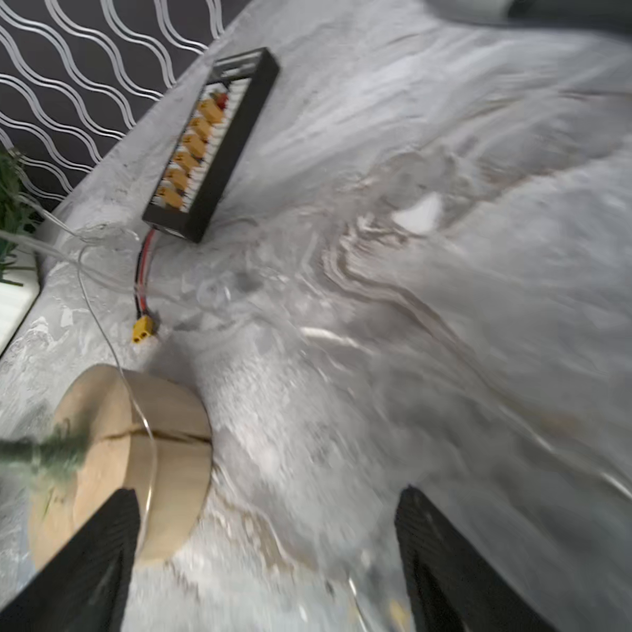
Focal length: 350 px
Which way does the yellow plug travel if it's shoved outward, away from the photo's middle, right or left? left
Is the horizontal gap from the yellow plug to the left edge bigger than half the image width? no
